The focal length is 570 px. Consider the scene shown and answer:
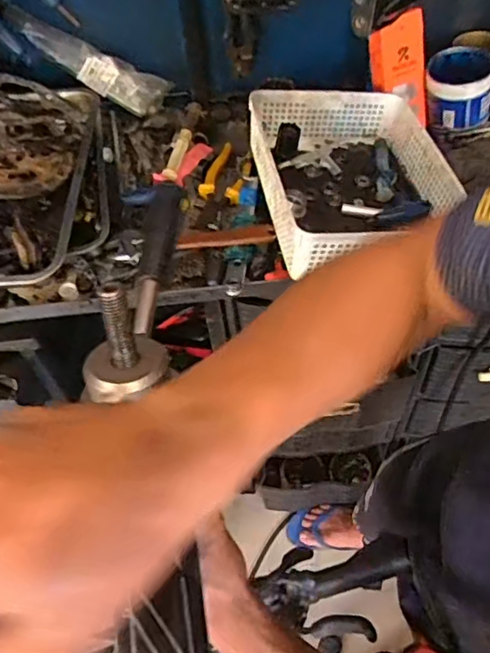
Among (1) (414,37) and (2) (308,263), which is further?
(1) (414,37)

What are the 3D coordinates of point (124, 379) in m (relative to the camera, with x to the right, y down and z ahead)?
(-0.070, 0.032, 0.342)

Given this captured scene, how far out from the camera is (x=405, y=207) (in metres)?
0.783

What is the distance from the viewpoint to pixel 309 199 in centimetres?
81.0

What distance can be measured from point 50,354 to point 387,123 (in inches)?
25.48

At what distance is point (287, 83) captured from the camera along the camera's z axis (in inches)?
39.01

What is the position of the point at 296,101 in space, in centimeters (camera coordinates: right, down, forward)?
(8.1, -33.8, 85.8)

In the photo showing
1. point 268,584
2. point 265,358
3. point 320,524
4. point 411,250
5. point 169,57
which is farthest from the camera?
point 320,524

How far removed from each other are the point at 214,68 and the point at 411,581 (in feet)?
2.712

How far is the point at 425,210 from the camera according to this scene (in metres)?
0.774

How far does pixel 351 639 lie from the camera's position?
4.159 ft

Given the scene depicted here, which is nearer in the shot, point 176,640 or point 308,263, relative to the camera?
point 176,640

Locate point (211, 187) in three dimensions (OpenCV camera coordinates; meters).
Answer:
(-0.047, -0.208, 0.864)

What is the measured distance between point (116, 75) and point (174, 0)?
0.152m

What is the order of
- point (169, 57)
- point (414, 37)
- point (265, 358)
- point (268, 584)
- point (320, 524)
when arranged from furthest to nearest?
point (320, 524), point (169, 57), point (414, 37), point (268, 584), point (265, 358)

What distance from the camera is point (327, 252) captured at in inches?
25.87

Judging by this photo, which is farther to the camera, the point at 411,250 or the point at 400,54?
the point at 400,54

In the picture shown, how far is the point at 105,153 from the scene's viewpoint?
3.128 ft

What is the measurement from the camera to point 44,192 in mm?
763

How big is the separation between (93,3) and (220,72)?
0.712 feet

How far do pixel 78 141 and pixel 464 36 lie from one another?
634 mm

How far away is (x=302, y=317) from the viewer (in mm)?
312
